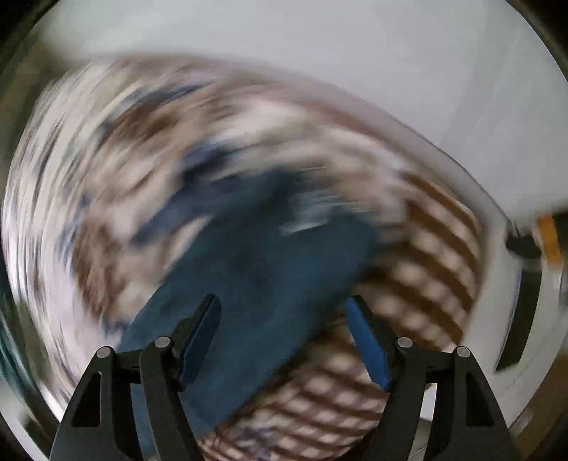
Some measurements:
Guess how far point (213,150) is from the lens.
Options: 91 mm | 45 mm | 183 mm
183 mm
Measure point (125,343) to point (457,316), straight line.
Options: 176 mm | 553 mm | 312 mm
312 mm
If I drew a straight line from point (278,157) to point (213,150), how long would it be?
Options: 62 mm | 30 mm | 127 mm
62 mm
